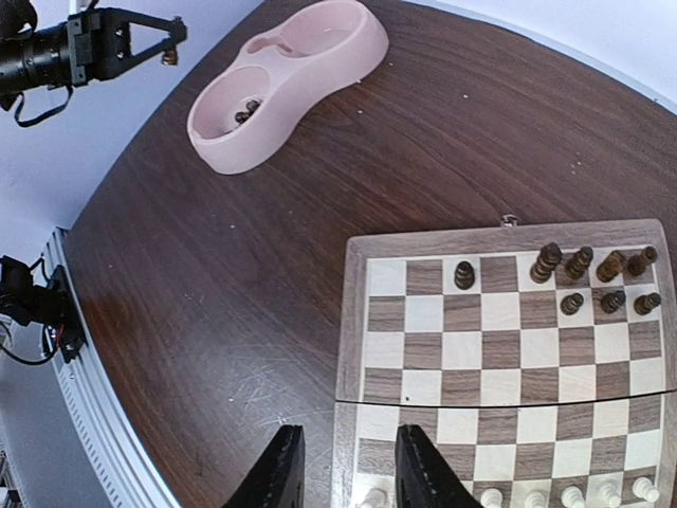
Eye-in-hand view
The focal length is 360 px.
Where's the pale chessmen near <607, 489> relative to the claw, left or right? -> right
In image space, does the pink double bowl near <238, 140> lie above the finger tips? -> yes
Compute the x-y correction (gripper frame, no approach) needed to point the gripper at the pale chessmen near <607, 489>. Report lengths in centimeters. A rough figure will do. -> right: 19 centimeters, then down: 14 centimeters
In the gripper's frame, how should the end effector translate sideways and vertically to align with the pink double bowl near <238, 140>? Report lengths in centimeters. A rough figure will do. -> left: 12 centimeters, then up: 5 centimeters
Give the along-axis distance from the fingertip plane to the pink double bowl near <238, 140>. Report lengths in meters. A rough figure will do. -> 0.35 meters
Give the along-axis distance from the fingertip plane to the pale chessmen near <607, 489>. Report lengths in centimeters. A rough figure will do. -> 3 centimeters
